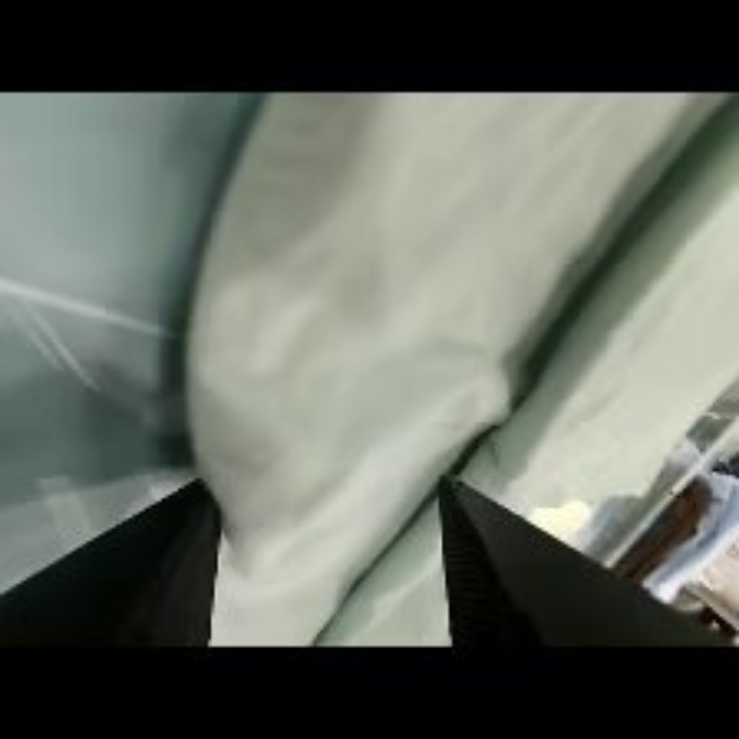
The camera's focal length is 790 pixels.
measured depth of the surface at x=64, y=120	0.098 m
